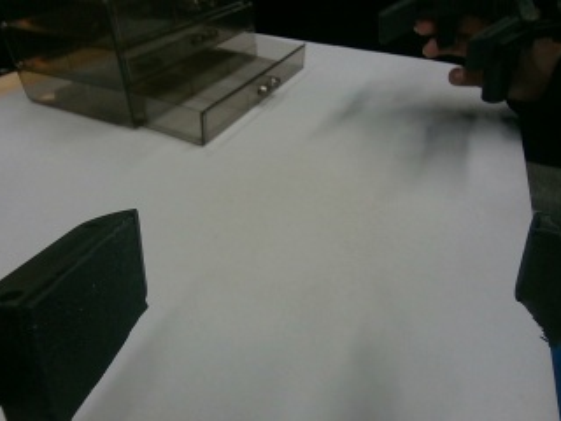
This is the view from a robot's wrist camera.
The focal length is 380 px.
- Quick one: depth of the drawer cabinet near (134,53) in centimetres?
- Approximately 31.9 cm
